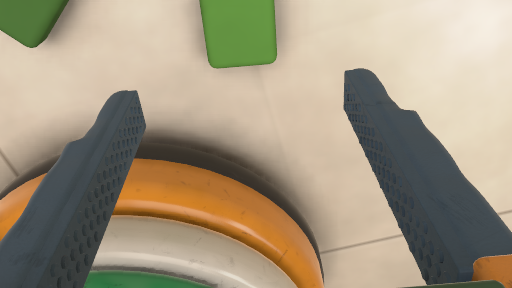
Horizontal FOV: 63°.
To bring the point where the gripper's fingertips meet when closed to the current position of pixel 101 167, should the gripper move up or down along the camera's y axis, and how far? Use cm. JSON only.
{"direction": "down", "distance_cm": 2.5}

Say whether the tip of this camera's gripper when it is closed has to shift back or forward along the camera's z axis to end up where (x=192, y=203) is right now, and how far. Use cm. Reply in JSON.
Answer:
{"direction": "forward", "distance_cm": 20.8}

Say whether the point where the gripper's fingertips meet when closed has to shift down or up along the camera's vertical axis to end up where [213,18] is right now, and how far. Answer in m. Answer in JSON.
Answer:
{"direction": "up", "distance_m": 0.091}

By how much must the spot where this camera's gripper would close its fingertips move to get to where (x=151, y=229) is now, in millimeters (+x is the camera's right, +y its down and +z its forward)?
(-83, 90, 183)

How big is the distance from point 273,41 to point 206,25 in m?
0.061

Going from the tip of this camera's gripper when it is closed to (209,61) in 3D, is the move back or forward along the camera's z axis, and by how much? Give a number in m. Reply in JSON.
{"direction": "forward", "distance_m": 0.218}

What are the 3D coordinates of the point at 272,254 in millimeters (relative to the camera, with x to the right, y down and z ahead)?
(16, 108, 406)

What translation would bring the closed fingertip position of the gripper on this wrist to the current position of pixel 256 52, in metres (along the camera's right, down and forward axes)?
(0.006, -0.065, 0.212)

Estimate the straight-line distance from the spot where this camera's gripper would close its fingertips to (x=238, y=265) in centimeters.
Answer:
22.7

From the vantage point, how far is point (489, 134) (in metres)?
0.472

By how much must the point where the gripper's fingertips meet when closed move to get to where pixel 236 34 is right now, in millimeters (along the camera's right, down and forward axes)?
(-12, -79, 202)

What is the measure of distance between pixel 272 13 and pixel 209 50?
6.5cm

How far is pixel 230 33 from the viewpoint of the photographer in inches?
14.51

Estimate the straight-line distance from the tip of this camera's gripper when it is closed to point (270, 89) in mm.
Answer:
270

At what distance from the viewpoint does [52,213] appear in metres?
0.100

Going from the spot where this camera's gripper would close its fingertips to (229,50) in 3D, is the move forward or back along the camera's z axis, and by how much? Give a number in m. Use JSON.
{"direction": "forward", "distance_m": 0.210}

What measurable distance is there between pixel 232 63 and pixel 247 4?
0.181 feet

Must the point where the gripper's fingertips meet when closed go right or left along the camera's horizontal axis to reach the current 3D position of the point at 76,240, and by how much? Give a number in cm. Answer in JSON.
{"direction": "left", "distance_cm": 3.8}

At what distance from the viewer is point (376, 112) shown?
5.14 inches

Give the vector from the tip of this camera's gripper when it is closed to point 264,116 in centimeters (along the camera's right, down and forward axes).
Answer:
(1.5, -1.2, 28.3)
